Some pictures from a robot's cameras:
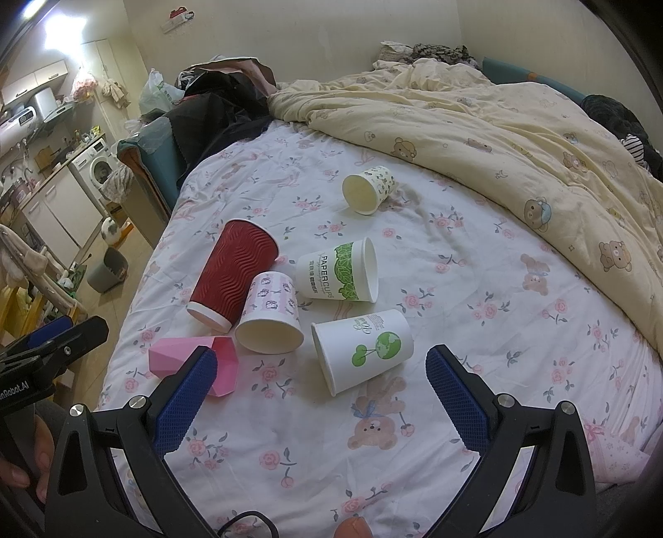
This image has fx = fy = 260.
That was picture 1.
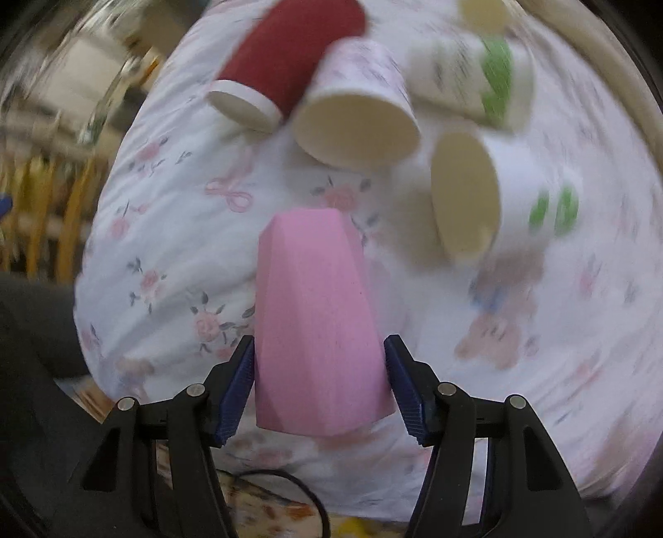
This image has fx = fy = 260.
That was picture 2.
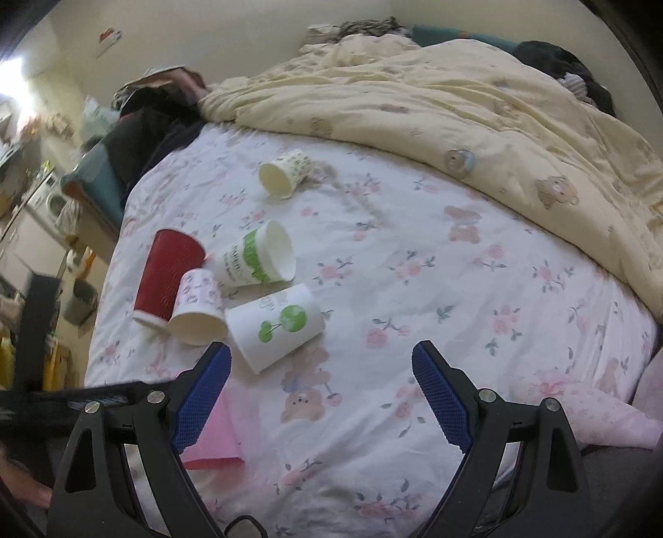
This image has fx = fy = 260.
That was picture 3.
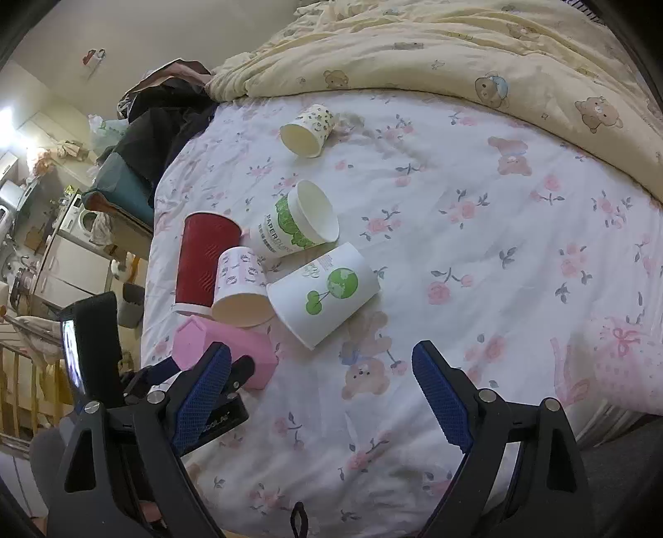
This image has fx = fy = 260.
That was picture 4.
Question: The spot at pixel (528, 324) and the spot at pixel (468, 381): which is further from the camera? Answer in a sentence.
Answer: The spot at pixel (528, 324) is deeper.

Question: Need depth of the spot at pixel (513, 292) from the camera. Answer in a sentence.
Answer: The depth is 169 millimetres.

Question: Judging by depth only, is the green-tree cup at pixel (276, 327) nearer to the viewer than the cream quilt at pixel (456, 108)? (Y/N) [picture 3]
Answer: Y.

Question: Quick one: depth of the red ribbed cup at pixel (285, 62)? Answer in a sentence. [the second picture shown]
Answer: The red ribbed cup at pixel (285, 62) sits about 113 millimetres away.

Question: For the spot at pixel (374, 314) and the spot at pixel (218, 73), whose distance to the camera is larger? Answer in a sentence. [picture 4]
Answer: The spot at pixel (218, 73) lies farther out.

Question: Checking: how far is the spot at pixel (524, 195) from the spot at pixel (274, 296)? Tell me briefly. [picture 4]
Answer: Roughly 260 millimetres.

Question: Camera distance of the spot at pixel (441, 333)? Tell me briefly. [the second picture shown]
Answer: Roughly 129 millimetres.

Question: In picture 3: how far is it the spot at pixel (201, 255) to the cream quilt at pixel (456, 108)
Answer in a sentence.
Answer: It comes to 539 millimetres.

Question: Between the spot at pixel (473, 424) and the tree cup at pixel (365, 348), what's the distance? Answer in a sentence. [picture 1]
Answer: It's about 141 millimetres.

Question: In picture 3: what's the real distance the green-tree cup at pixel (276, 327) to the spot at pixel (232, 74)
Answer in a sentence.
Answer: It's about 1600 millimetres.

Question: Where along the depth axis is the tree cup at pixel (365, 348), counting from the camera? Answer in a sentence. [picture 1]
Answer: Its depth is about 202 millimetres.

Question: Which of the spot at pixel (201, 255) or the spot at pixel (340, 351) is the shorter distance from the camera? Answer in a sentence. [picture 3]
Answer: That would be the spot at pixel (340, 351).

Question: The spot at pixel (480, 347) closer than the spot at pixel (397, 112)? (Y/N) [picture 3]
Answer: Y.

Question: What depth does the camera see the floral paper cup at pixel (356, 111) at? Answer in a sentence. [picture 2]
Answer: The floral paper cup at pixel (356, 111) sits about 93 millimetres away.

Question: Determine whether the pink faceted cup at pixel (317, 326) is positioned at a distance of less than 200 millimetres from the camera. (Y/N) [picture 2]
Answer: Y.

